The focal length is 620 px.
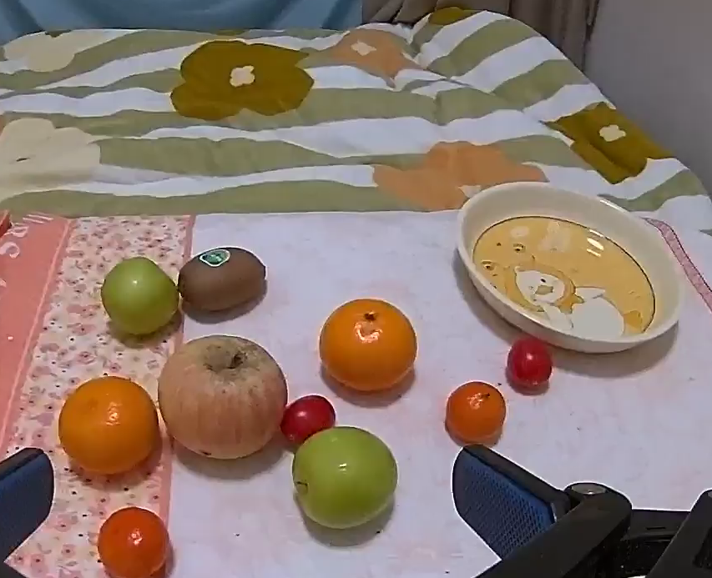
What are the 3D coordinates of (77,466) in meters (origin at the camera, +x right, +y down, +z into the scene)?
(-0.163, 0.106, 0.333)

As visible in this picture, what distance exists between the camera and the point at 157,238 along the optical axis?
50.1 centimetres

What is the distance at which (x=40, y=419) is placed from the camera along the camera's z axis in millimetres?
353

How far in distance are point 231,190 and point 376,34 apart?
663 millimetres

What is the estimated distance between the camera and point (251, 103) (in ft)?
3.362

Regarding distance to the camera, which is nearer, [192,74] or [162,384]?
[162,384]

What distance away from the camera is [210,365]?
0.326 meters

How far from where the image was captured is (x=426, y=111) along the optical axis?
103.0 cm

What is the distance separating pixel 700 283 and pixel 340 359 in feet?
1.192

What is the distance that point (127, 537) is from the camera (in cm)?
27.7

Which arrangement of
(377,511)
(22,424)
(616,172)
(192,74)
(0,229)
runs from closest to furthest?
(377,511) < (22,424) < (0,229) < (616,172) < (192,74)

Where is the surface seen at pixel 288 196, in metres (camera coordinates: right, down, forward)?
(-0.092, -0.129, 0.859)

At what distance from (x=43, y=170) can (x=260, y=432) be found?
0.748 metres

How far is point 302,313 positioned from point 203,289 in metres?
0.074

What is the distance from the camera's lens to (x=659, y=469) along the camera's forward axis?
0.366 m

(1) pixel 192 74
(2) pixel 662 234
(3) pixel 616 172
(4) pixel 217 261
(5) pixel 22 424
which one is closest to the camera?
(5) pixel 22 424

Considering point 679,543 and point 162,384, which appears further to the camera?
point 162,384

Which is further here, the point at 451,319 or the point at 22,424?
the point at 451,319

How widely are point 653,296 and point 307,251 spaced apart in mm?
292

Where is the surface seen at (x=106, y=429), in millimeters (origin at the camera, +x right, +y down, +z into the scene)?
(-134, 77, 314)

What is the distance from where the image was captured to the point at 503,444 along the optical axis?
375 mm

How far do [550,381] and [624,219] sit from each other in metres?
0.197

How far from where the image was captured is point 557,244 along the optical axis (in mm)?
528
